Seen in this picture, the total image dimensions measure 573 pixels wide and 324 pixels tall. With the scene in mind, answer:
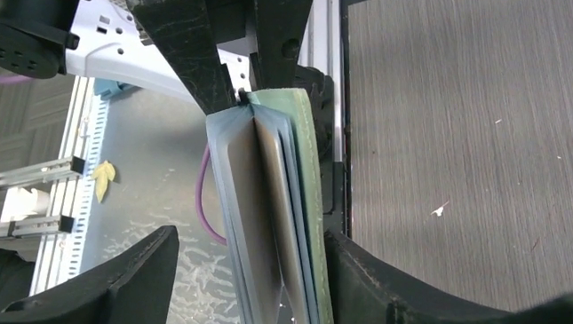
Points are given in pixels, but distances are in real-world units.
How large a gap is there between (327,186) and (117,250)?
0.367 metres

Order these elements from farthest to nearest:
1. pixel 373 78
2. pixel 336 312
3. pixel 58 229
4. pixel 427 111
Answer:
pixel 58 229, pixel 373 78, pixel 427 111, pixel 336 312

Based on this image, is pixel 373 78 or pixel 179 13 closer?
pixel 179 13

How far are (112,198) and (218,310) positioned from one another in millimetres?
298

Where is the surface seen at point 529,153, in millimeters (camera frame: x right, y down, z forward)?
(259, -8, 432)

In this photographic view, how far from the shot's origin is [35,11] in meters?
0.308

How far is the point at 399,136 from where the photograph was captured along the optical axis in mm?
494

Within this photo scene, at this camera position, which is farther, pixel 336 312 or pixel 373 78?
pixel 373 78

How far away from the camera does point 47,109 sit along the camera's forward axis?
89.30 inches

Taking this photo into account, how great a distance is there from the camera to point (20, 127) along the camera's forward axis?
2325 millimetres

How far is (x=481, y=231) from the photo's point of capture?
0.422 meters

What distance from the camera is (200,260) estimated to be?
54.1 cm

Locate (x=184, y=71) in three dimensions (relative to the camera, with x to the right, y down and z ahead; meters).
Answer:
(-0.038, -0.033, 0.141)

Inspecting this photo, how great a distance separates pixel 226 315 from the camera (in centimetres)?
49.6

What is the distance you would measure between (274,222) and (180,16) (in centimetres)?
7.7

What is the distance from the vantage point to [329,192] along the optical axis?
501 mm

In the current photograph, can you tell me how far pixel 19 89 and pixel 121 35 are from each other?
2.744 m

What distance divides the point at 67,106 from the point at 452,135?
2.295 metres

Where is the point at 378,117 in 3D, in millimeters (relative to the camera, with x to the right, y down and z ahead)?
(118, -57, 514)

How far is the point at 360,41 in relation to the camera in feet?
1.859

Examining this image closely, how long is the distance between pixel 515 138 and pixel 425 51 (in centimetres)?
15.8

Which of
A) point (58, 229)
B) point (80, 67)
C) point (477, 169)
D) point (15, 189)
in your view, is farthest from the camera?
point (15, 189)

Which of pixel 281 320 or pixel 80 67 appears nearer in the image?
pixel 80 67
